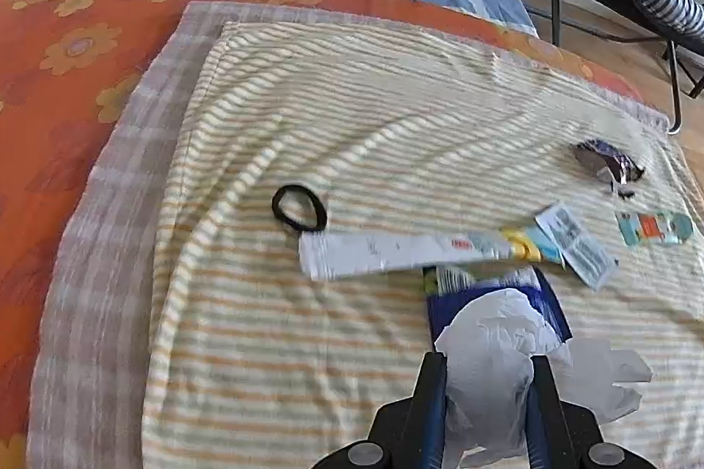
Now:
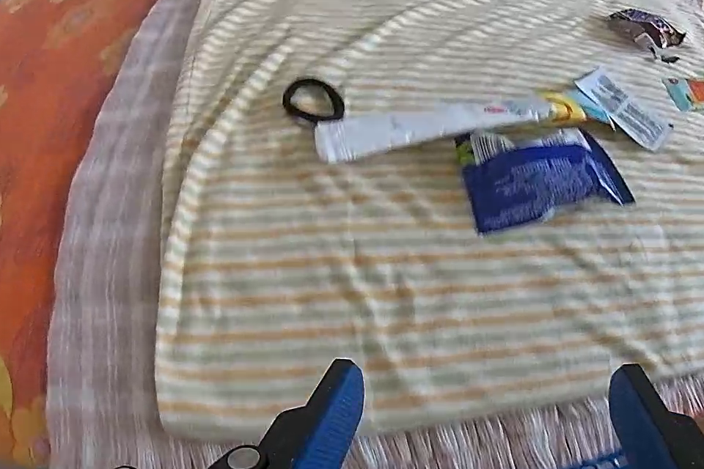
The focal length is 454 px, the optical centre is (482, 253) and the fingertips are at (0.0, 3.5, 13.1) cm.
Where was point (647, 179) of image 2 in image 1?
[587, 314]
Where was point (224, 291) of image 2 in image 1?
[208, 380]
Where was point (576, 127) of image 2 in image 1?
[530, 266]
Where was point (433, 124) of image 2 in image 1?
[406, 254]
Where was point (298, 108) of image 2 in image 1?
[285, 214]
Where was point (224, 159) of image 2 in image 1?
[213, 252]
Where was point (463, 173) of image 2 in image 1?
[426, 301]
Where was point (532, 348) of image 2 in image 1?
[470, 461]
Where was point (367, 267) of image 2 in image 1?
[337, 378]
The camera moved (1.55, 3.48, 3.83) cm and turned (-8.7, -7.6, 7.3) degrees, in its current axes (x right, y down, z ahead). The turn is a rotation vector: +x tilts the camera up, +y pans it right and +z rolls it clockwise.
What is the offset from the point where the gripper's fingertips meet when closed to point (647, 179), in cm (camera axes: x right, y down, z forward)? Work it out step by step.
Same point in image 1: (587, 314)
Lens distortion: too large to triangulate
Estimated depth ≈ 30.3 cm
Right of the camera ≈ 11.7 cm
Down from the camera ≈ -5.3 cm
Offset = (right, down, depth) - fingertips = (11.7, -5.3, 30.3) - (0.0, 3.5, 13.1) = (11.7, -8.8, 17.2) cm
Is that point where the fingertips would close? no
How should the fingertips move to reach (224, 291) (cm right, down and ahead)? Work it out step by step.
Same point in image 1: (208, 380)
Lens distortion: too large to triangulate
Estimated depth ≈ 20.3 cm
Right of the camera ≈ -13.1 cm
Down from the camera ≈ 1.9 cm
Offset = (right, down, depth) - fingertips = (-13.1, 1.9, 20.3) - (0.0, 3.5, 13.1) = (-13.1, -1.6, 7.2) cm
Is that point where the fingertips would close? no
